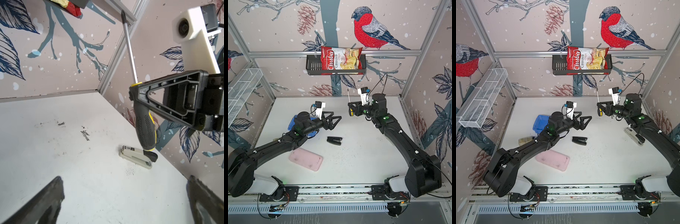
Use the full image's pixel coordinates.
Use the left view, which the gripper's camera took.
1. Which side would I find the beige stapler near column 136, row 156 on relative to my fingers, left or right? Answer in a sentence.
From the hand's current position, the beige stapler near column 136, row 156 is to the right.
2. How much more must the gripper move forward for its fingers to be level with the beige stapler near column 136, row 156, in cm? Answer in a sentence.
The along-axis distance from the fingertips to the beige stapler near column 136, row 156 works out to 29.9 cm.
